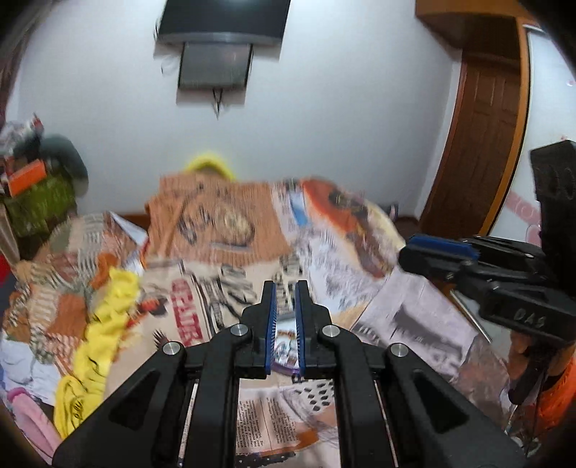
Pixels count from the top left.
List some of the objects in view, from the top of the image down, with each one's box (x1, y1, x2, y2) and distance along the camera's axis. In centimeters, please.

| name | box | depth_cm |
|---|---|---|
| yellow round object | [184, 152, 235, 180] | 126.3 |
| orange printed cloth | [147, 172, 291, 266] | 53.9 |

